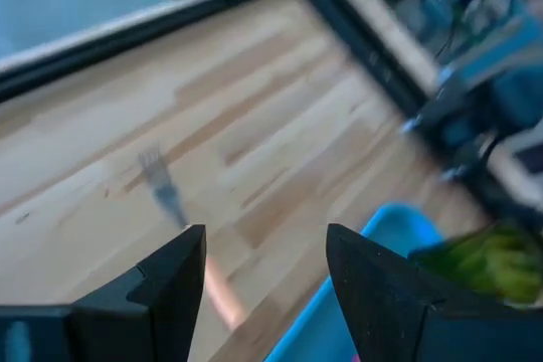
Taken left-right from the claw, the fork near (x=152, y=159) is located 107 mm to the left.
The photo places the fork near (x=152, y=159) at a depth of 356 mm.
